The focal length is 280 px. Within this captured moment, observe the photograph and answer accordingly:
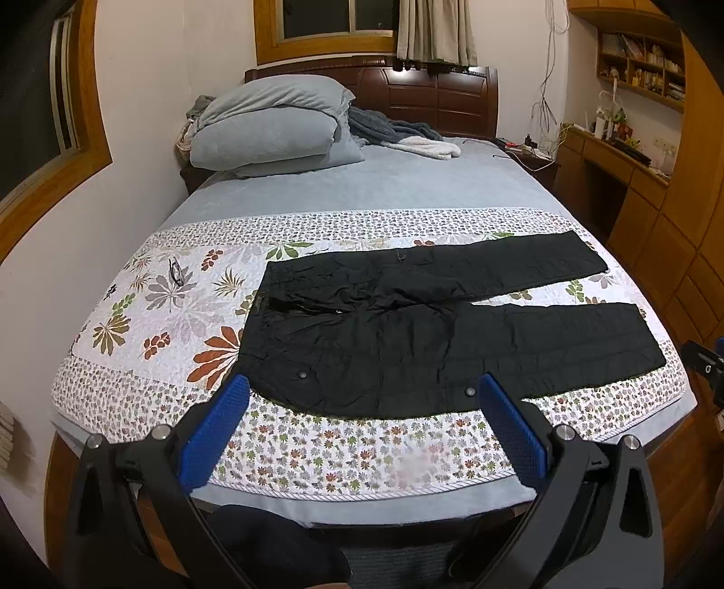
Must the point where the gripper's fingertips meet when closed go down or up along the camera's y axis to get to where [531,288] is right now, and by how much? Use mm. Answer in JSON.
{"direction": "up", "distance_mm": 59}

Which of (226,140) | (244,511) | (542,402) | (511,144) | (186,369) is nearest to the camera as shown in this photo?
(244,511)

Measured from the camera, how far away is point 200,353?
1.557 ft

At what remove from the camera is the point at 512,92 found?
1484 millimetres

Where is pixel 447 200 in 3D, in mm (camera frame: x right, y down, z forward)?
(304, -354, 923)

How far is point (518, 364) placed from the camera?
43.3 centimetres

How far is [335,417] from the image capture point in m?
0.402

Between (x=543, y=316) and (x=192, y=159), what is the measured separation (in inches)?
57.82

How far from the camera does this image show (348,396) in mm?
415

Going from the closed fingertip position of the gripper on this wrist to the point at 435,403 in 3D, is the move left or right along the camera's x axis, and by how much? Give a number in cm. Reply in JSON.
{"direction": "right", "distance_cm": 11.3}

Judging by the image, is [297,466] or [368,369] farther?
[368,369]

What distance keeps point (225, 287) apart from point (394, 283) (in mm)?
407

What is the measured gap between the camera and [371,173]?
3.657ft

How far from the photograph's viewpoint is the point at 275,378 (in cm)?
43.3

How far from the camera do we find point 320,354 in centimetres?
47.4

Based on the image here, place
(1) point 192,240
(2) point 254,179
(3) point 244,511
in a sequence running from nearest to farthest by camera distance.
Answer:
(3) point 244,511 < (1) point 192,240 < (2) point 254,179

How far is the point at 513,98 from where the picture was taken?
1.519 m

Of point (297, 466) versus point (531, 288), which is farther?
point (531, 288)

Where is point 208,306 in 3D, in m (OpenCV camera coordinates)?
(-0.360, 0.018, 0.574)

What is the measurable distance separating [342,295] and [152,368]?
0.438 m

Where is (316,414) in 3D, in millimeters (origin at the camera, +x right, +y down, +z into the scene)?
(-74, 181, 403)

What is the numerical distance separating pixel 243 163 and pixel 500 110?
6.128 feet

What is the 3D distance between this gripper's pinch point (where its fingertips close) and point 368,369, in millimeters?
330

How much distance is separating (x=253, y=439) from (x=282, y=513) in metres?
0.125

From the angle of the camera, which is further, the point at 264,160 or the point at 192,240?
the point at 264,160

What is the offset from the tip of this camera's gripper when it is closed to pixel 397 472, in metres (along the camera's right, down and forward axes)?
(0.049, 0.212, 0.206)

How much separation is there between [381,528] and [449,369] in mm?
278
